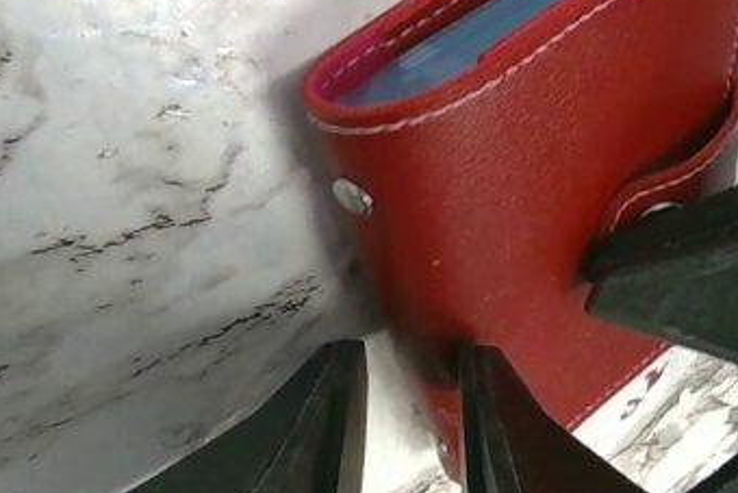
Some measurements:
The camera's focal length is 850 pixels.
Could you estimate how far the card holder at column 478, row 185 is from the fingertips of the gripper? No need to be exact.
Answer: roughly 4 cm
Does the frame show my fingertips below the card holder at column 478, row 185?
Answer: yes
